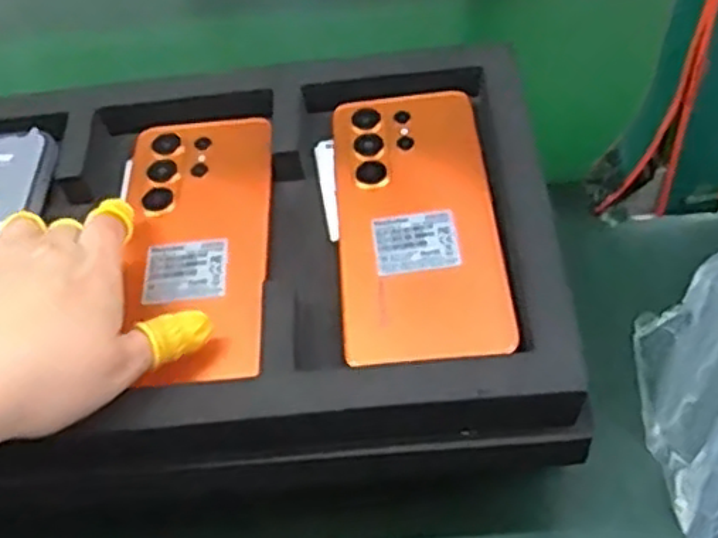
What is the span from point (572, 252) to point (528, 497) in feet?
0.63

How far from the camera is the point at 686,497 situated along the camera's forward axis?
0.40 meters

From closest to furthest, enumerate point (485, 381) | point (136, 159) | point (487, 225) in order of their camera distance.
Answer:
point (485, 381), point (487, 225), point (136, 159)

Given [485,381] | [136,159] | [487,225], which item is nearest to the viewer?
[485,381]

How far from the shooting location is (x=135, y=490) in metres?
0.39

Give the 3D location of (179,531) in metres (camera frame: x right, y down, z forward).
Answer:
(-0.094, 0.138, 0.423)

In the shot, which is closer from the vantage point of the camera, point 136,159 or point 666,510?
point 666,510

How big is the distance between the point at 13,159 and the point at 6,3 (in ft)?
1.73

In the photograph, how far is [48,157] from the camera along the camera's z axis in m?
0.45

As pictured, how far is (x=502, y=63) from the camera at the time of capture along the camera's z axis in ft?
1.47

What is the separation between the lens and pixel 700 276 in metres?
0.40

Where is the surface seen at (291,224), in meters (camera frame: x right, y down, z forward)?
(-0.035, -0.023, 0.409)

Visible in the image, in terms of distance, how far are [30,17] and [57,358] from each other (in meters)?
0.72

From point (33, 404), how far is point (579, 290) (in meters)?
0.35

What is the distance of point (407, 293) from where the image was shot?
372 millimetres

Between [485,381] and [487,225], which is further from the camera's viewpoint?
[487,225]

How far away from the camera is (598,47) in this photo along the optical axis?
81.3 centimetres

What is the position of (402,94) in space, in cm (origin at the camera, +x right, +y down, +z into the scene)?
(2.5, -9.9, 44.9)

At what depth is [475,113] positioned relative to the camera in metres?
0.44

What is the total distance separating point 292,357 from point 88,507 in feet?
0.50

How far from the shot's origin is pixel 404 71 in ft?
1.47

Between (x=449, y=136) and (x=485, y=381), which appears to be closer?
(x=485, y=381)

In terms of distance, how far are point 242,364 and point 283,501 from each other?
8.8 cm
